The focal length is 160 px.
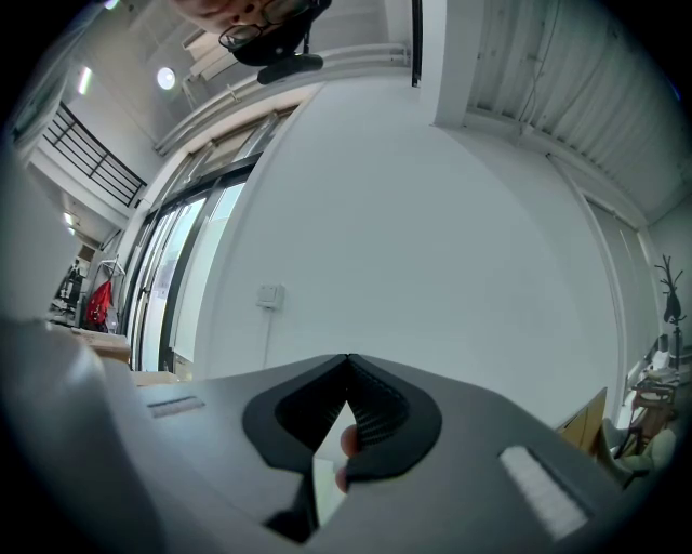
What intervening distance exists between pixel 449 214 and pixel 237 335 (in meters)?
0.93

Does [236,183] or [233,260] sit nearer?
[233,260]

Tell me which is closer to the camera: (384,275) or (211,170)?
(384,275)

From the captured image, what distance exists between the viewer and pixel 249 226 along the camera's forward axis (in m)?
0.70

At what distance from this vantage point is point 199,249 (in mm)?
1211

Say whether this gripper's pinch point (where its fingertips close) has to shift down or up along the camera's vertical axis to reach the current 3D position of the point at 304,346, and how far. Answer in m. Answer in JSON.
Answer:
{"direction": "down", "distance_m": 0.180}

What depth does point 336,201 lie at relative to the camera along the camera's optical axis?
65.1 cm

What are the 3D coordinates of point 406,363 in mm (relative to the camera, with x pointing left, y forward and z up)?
(-170, 423, -258)

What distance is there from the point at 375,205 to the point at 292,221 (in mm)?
350

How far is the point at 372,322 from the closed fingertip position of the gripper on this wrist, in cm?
39.2

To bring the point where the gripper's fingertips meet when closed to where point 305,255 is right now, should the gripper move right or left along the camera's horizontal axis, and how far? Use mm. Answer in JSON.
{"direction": "left", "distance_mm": 145}

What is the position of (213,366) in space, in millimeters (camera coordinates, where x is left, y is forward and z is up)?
(539, 502, -375)

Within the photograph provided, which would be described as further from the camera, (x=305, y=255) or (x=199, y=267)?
(x=199, y=267)

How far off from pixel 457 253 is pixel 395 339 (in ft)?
1.17

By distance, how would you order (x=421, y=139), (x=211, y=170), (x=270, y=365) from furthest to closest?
(x=211, y=170) → (x=421, y=139) → (x=270, y=365)

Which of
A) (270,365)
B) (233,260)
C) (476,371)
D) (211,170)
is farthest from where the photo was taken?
(211,170)

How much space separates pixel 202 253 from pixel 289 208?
1.14 m

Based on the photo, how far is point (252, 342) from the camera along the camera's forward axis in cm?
51.7

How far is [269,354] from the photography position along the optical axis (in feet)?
1.62

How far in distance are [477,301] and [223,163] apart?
3.43 m

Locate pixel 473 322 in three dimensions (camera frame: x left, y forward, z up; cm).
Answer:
(-38.8, 42.1, -15.2)

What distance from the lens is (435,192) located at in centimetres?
59.0

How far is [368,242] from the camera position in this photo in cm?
56.5

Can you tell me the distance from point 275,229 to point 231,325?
42.9 cm

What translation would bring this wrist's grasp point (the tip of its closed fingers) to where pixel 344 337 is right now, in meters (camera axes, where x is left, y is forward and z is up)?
(0.001, 0.372, -0.140)

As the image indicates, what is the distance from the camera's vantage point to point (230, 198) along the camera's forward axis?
1390 mm

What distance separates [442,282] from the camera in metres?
0.48
